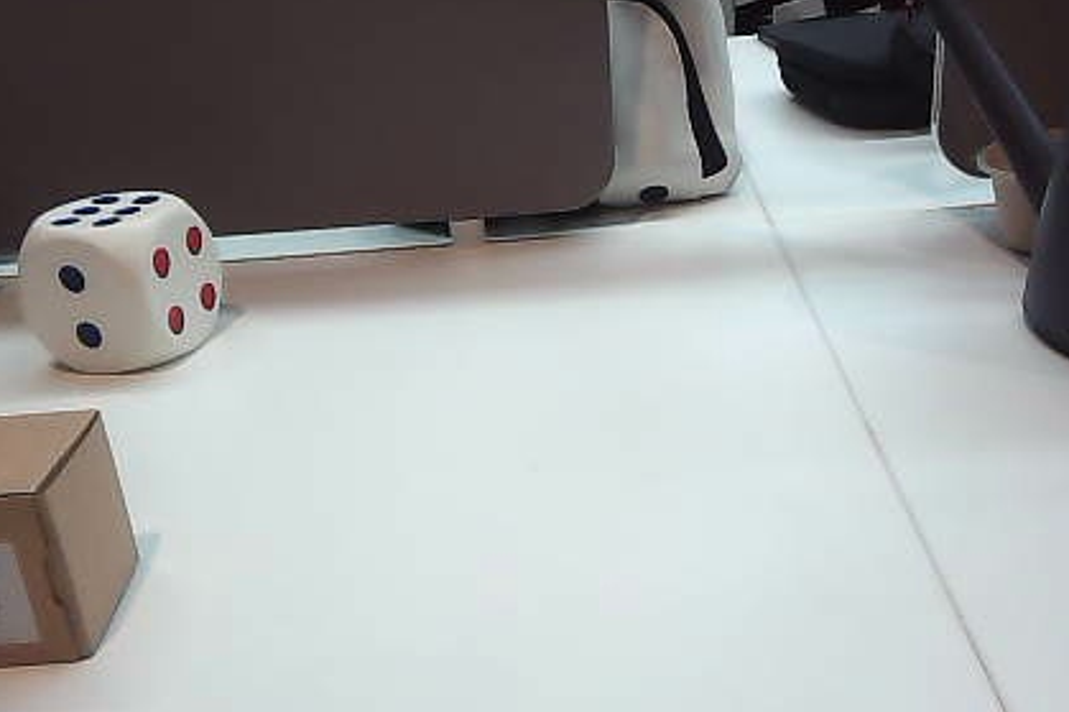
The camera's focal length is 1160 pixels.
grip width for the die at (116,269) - 10.6 centimeters.
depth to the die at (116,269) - 60.7 centimeters.
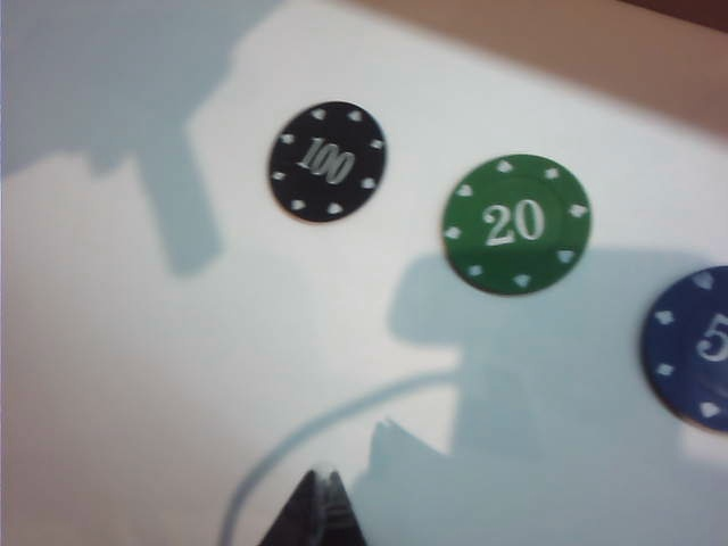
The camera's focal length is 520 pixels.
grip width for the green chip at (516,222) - 3.8 centimeters.
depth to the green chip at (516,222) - 14.0 centimeters.
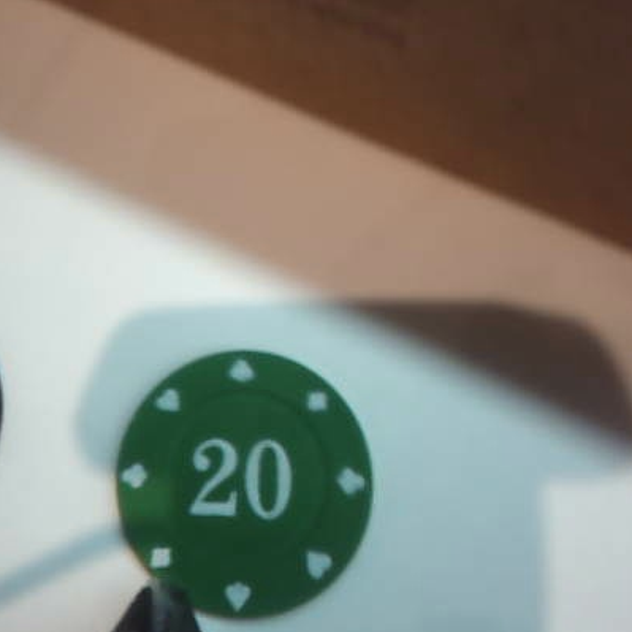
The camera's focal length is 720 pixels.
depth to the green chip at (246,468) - 10.9 centimeters.
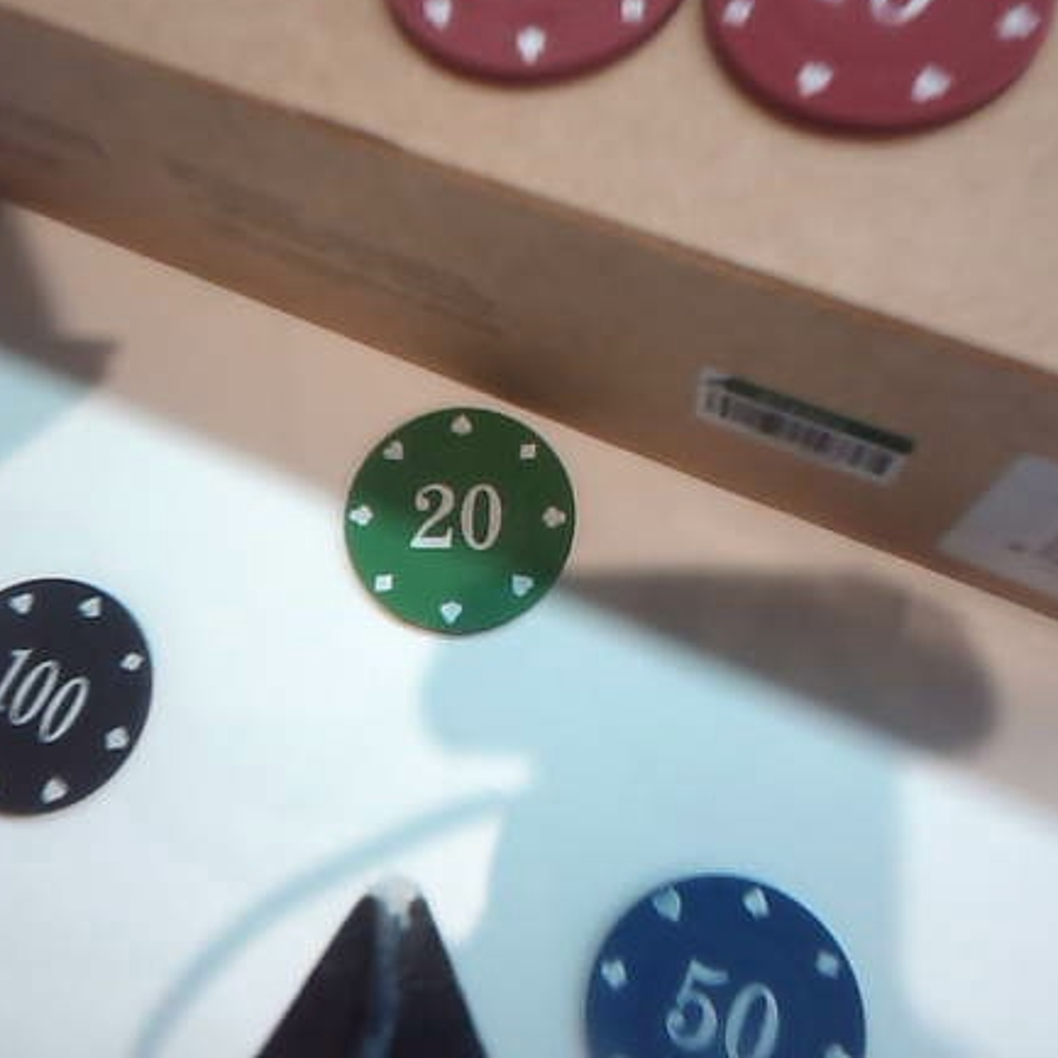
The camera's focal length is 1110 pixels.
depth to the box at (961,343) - 11.5 centimeters.
